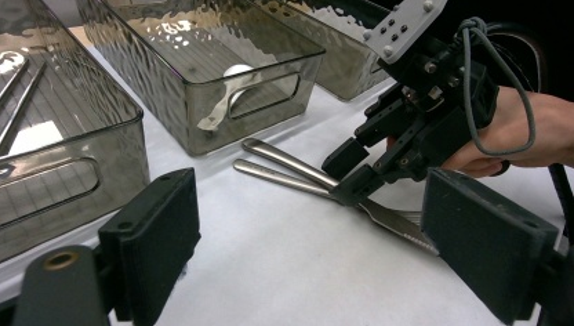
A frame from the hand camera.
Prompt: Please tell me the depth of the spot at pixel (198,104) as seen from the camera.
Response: 22.5 centimeters.

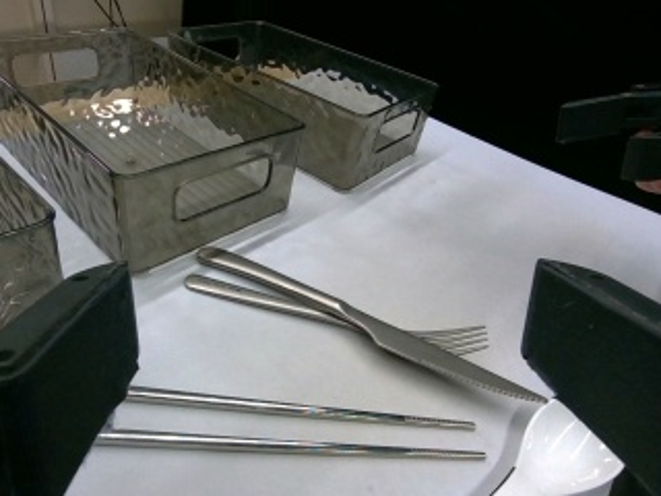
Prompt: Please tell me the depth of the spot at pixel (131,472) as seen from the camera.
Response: 19.4 centimeters.

